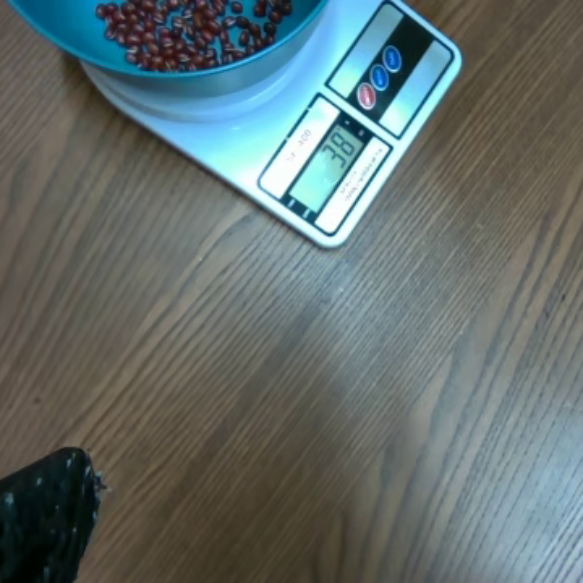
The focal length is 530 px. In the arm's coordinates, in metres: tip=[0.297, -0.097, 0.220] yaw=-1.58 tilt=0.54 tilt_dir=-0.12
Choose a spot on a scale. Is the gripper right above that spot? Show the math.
Scale: at (318, 131)
Where the gripper would land: (325, 377)
Error right in the picture: about -0.006 m
Error up in the picture: about 0.146 m
Picture right, in the arm's axes = (cos(yaw), sin(yaw)) = (cos(-1.58), sin(-1.58)) = (-0.009, -1.000)
Picture up, in the arm's axes = (-sin(yaw), cos(yaw)) = (1.000, -0.009)
Move = error right * picture right + error up * picture up = -0.006 * (-0.009, -1.000) + 0.146 * (1.000, -0.009) = (0.146, 0.005) m
Goal = tip + move = (0.297, -0.097) + (0.146, 0.005) = (0.443, -0.092) m
Length of the move = sqrt(0.146^2 + 0.005^2) = 0.146 m
Lined up (within 0.02 m)? 0.146 >= 0.02, so no
